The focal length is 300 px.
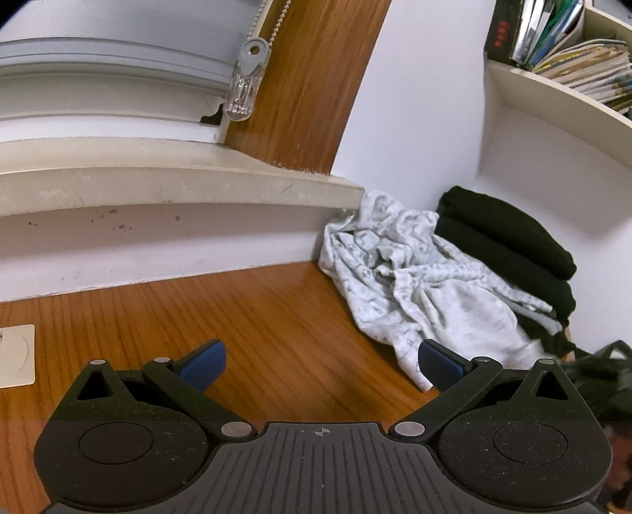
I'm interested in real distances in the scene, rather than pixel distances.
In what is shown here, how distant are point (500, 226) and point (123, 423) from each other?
585mm

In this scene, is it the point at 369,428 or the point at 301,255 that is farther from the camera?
the point at 301,255

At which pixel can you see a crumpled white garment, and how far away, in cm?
[415, 277], 33.8 cm

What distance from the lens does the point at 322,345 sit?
0.239 metres

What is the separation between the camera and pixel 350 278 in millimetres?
334

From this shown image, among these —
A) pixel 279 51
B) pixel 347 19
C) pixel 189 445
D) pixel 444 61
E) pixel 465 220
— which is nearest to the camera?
pixel 189 445

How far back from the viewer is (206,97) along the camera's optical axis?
24.9 cm

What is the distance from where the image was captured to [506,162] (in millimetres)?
619

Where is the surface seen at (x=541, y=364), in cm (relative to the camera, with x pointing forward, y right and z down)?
(7.7, 7.6, 3.2)

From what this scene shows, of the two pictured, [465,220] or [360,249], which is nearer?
[360,249]

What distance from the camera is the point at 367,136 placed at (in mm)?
319

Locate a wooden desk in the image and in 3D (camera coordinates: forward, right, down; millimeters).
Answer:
(253, 308), at (249, -58, 33)

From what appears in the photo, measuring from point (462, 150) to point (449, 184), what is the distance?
8.1cm

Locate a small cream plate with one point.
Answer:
(16, 356)

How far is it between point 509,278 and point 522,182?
1.118ft

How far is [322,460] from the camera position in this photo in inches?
2.01

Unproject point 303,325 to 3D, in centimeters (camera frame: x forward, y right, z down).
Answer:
(25.5, -1.5, 4.8)

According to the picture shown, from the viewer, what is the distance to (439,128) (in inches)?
17.00

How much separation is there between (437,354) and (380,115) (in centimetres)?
30.0

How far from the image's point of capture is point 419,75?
1.064ft
